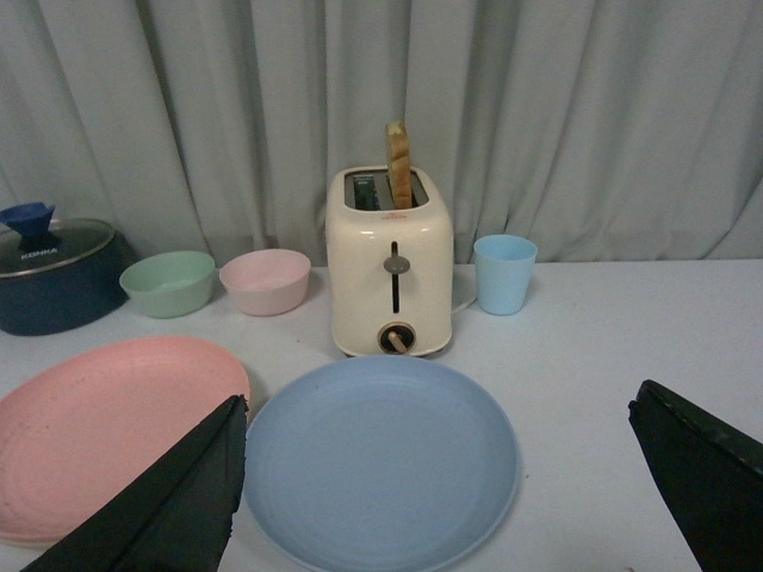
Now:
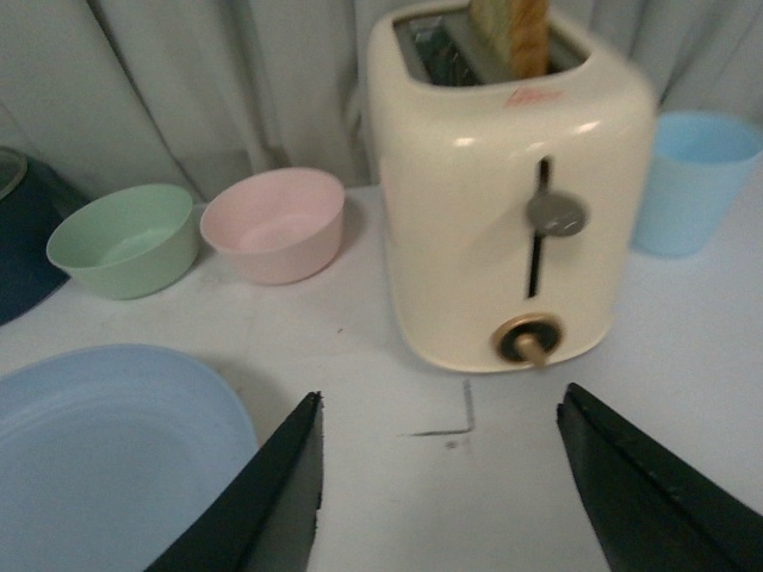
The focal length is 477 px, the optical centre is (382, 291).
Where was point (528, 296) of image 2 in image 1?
[393, 312]
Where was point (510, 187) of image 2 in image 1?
[380, 254]
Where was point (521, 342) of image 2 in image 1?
[390, 336]
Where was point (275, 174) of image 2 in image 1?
[268, 251]
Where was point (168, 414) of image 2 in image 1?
[191, 373]
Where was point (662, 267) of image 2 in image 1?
[491, 320]
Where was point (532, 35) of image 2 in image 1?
[403, 190]
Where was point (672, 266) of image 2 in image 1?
[497, 320]
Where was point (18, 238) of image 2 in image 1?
[104, 272]
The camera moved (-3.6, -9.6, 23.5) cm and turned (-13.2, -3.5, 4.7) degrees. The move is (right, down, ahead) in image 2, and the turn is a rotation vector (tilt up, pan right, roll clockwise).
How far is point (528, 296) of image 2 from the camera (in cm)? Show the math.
In image 1: (393, 312)
Lens distortion: small
Corrected for the turn = (393, 312) rotated by (13.2, 3.5, -4.7) degrees = (420, 199)
Shift in x = 420 - 528 = -108 px
Pixels from centre = 420 - 382 = 38 px
Depth = (focal length · move right - pixels from centre · move ahead) / shift = (477 · (-3.6) - 38 · 23.5) / (-108) = (-1717.2 - 893) / (-108) = -2610.2 / (-108) = 24.2 cm
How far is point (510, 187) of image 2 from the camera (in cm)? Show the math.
In image 1: (380, 254)
Lens distortion: small
Corrected for the turn = (380, 254) rotated by (13.2, 3.5, -4.7) degrees = (402, 138)
Shift in x = 402 - 510 = -108 px
Pixels from centre = 402 - 382 = 20 px
Depth = (focal length · move right - pixels from centre · move ahead) / shift = (477 · (-3.6) - 20 · 23.5) / (-108) = (-1717.2 - 470) / (-108) = -2187.2 / (-108) = 20.3 cm
